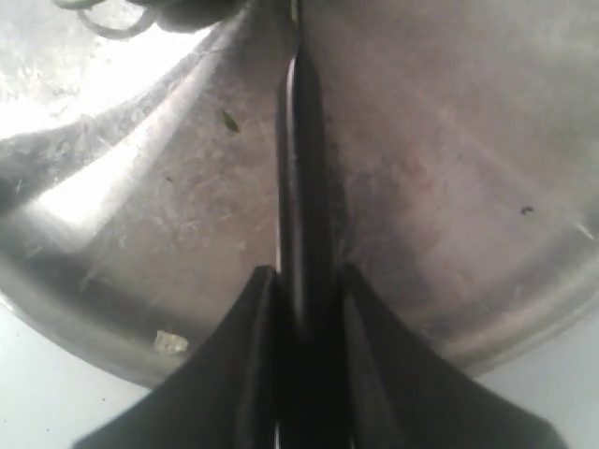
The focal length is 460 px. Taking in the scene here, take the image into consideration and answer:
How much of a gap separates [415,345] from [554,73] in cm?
9.3

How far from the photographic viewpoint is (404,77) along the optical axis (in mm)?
132

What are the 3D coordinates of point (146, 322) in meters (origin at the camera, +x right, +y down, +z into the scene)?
(-0.045, 0.036, 0.138)

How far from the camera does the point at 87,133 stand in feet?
0.46

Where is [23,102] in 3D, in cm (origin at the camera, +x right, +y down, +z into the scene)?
(-8.3, -3.0, 14.1)

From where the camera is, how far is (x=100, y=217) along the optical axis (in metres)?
0.14

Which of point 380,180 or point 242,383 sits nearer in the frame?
point 242,383

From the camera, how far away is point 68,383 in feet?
0.49

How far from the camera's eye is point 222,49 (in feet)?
0.44

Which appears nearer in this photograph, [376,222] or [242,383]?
[242,383]

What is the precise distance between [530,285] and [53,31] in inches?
6.16

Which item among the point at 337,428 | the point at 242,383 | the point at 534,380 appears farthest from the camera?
the point at 534,380

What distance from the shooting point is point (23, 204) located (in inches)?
5.58

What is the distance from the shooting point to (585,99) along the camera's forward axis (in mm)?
127

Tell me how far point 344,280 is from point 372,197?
0.04 metres

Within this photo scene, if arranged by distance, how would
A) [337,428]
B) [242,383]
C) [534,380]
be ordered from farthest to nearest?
[534,380] → [337,428] → [242,383]

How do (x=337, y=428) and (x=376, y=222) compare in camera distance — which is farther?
(x=376, y=222)

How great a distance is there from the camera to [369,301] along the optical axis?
9.4 centimetres

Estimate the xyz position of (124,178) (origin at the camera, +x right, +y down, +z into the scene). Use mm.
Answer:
(-52, -7, 140)

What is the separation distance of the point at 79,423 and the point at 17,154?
0.09 m

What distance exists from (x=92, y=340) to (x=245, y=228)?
57 millimetres

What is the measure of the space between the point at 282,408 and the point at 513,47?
0.11m

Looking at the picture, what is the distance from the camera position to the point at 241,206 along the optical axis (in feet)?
0.45
